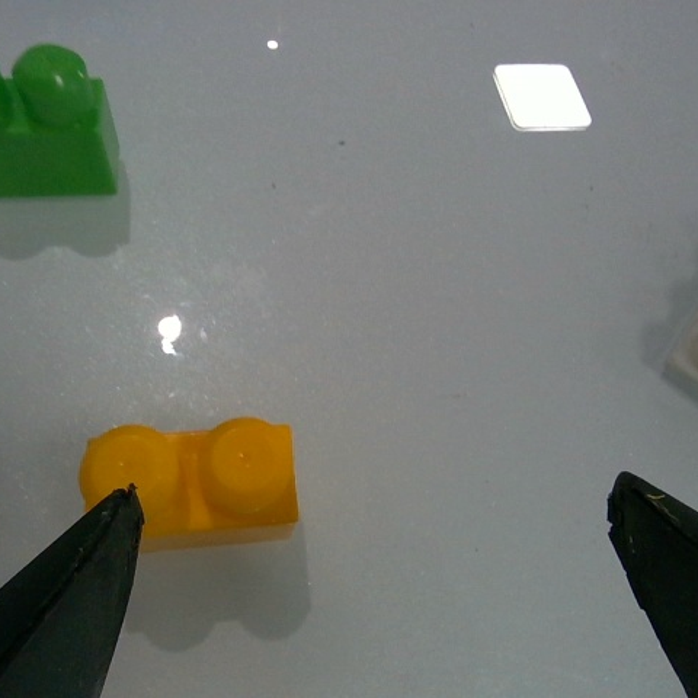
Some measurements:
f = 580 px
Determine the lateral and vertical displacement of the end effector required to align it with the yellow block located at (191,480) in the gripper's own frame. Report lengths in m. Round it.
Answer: left: 0.04 m; down: 0.05 m
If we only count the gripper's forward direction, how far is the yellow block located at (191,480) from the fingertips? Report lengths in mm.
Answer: 50 mm
